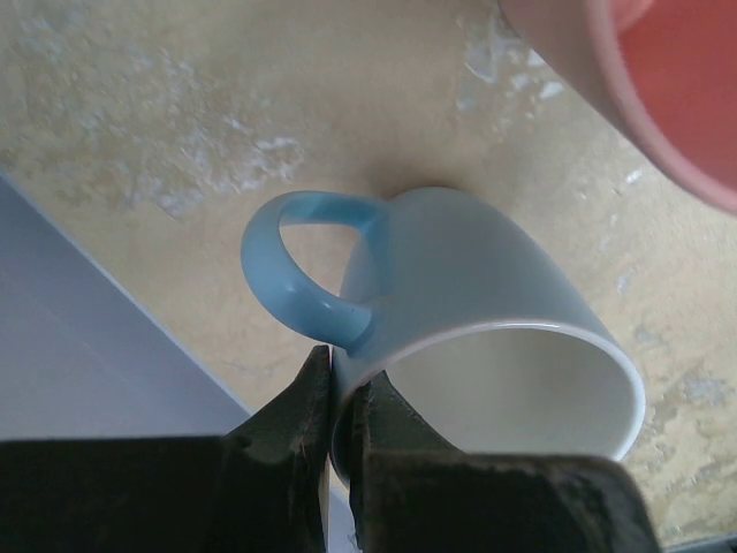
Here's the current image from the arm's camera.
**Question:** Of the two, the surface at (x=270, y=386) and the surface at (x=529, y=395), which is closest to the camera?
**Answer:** the surface at (x=529, y=395)

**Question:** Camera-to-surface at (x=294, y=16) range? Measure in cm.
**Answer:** 16.4 centimetres

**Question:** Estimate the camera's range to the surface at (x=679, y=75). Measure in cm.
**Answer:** 11.7 centimetres

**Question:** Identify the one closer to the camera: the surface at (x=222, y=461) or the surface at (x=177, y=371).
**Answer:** the surface at (x=222, y=461)

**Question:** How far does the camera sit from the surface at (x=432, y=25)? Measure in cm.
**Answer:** 16.4 centimetres

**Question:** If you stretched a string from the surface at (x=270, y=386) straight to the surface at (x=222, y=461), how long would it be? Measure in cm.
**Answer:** 23.4 centimetres

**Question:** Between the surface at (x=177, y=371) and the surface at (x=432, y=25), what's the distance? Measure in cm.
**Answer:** 22.1 centimetres

